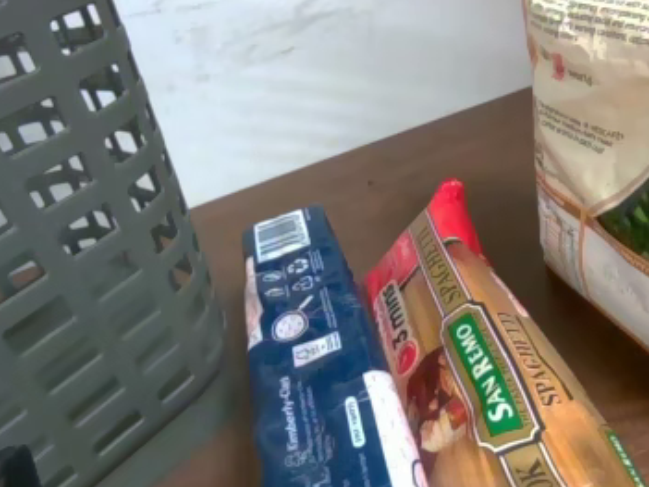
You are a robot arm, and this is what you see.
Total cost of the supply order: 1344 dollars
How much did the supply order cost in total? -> The supply order cost 1344 dollars in total.
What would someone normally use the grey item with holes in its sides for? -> It is normally used for holding and storing things.
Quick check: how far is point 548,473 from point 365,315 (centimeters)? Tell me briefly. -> Going straight from point 548,473 to point 365,315 covers 10.7 centimetres.
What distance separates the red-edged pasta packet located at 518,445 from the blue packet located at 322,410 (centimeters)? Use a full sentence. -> The red-edged pasta packet located at 518,445 and the blue packet located at 322,410 sit about 7.6 centimetres from each other.
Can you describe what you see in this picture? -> A grey plastic basket with holes, a blue packet, a San Remo spaghetti packet and part of another printed bag are on a brown surface in front of a pale, marble-like background.
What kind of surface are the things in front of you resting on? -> A dark brown, wood-like surface.
